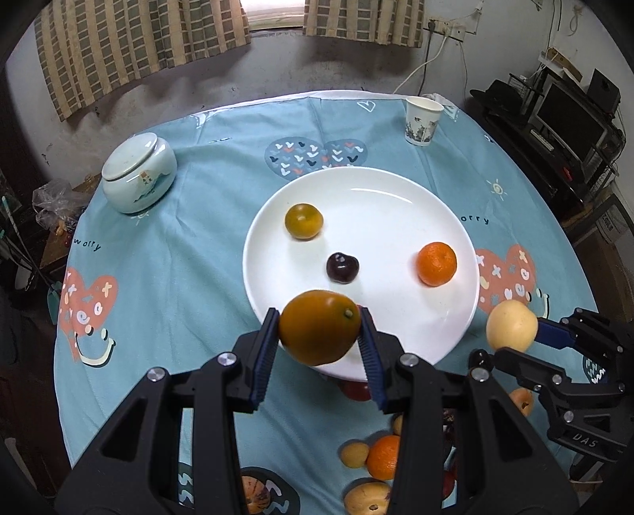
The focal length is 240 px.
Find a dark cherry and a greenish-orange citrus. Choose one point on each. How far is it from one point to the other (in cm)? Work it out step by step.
Dark cherry: at (342, 268), depth ≈ 23.5 cm
Greenish-orange citrus: at (319, 326), depth ≈ 10.0 cm
Difference across the image ≈ 2.8 cm
Depth difference = 23.5 - 10.0 = 13.5 cm
Distance = sqrt(difference across the image^2 + depth difference^2) = sqrt(2.8^2 + 13.5^2) = 13.8 cm
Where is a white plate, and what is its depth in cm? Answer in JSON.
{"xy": [396, 190], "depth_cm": 30.1}
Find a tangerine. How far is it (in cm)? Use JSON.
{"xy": [436, 264], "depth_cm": 22.5}
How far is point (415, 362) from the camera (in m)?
0.074
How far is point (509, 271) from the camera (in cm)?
26.0
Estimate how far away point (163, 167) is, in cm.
29.3
